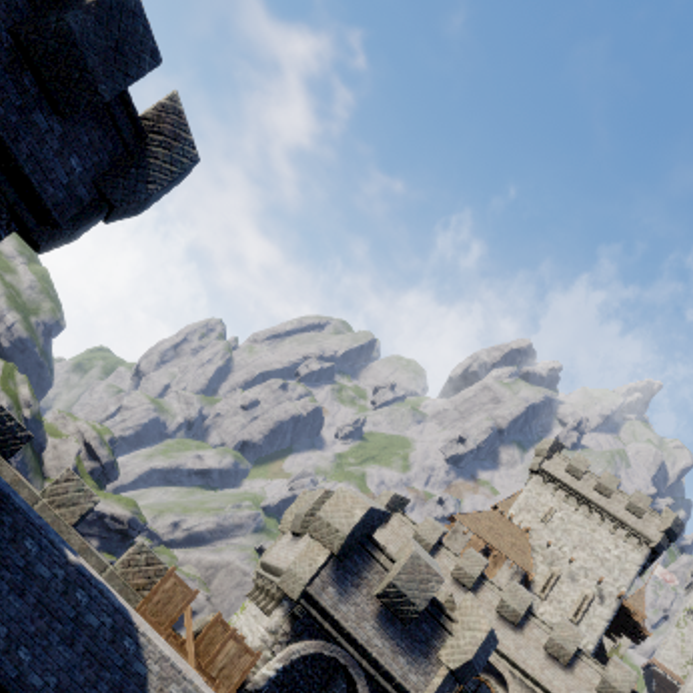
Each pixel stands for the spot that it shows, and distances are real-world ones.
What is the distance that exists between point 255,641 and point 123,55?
1669 cm

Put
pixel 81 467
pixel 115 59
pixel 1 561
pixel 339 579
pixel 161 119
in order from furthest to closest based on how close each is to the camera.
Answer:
pixel 81 467 > pixel 339 579 > pixel 1 561 > pixel 161 119 > pixel 115 59

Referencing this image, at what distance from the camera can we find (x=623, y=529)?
51410mm

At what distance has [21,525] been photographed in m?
14.2

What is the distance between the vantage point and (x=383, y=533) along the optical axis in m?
40.5

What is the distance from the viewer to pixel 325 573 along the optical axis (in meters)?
20.0

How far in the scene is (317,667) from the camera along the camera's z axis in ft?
77.4

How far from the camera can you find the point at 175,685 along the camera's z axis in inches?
567

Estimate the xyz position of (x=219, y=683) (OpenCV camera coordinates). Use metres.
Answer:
(-3.50, 9.14, 17.91)

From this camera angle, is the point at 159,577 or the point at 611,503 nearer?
the point at 159,577

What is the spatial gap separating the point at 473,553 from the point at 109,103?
34.9m

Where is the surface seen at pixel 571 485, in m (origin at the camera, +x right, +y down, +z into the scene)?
(18.15, 11.08, 53.26)

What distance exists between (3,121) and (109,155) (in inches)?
74.5

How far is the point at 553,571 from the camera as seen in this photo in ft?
165

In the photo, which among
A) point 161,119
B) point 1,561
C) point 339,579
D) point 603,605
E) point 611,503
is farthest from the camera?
point 611,503

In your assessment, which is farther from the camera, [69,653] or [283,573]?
[283,573]

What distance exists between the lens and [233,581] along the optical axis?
262ft

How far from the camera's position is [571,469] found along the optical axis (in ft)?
176

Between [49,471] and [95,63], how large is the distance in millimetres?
72748

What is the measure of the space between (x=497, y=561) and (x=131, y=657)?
39253 mm

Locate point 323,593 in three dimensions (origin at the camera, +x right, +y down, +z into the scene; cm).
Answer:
(-73, 744, 1989)

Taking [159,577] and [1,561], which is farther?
[159,577]

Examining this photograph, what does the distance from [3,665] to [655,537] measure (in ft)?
159
